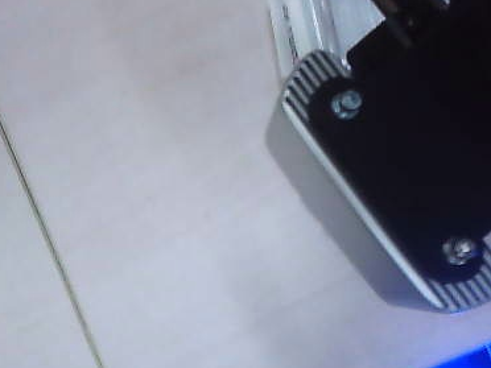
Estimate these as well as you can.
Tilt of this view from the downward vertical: 7°
